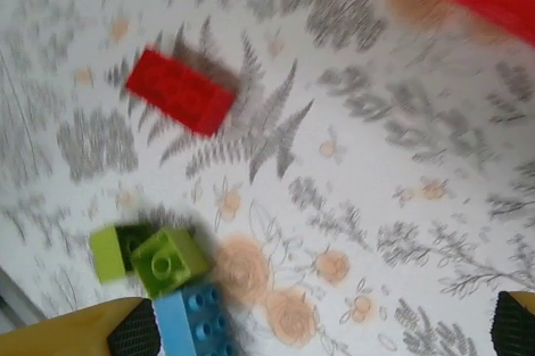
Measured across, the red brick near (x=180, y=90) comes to 3 centimetres.
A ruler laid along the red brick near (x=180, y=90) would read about 7 centimetres.
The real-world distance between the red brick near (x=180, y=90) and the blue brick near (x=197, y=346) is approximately 15 centimetres.
